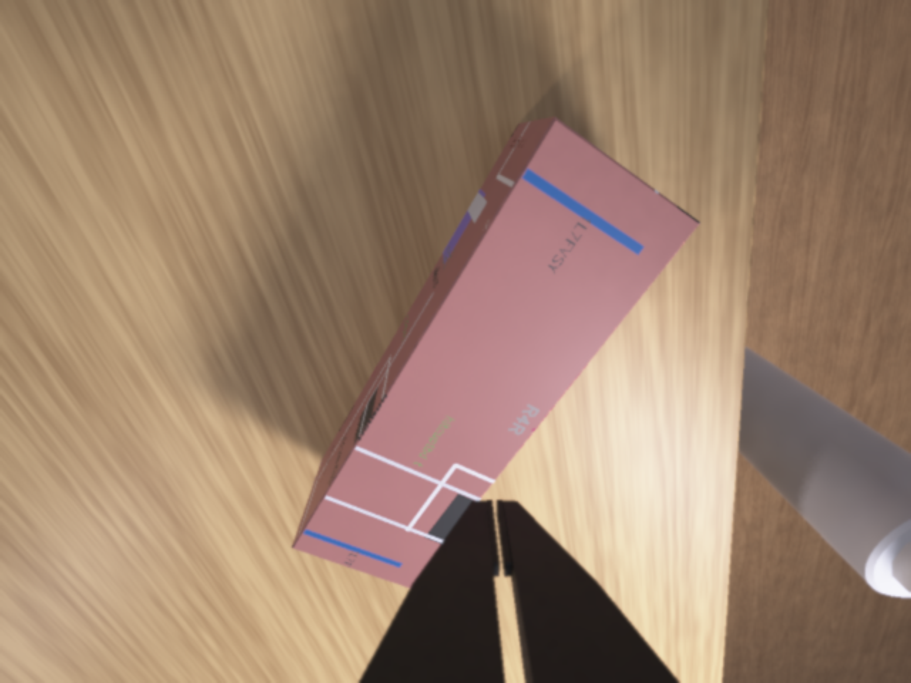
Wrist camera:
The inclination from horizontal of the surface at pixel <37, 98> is 0 deg.
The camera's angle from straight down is 25 deg.
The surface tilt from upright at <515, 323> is 90 deg.
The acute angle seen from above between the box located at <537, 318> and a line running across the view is 59 deg.
